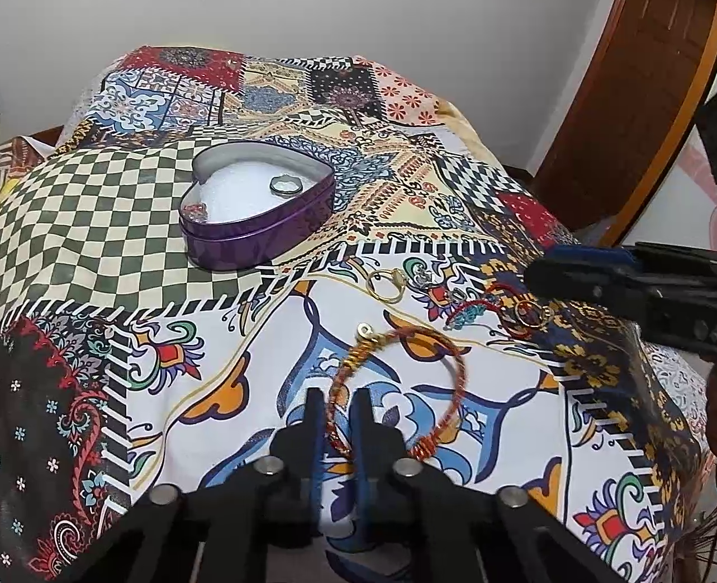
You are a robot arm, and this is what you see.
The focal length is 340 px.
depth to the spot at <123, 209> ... 7.8 inches
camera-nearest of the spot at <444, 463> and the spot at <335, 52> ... The spot at <444, 463>
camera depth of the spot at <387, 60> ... 50.8 inches
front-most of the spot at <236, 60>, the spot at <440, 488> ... The spot at <440, 488>
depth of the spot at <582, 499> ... 3.4 inches
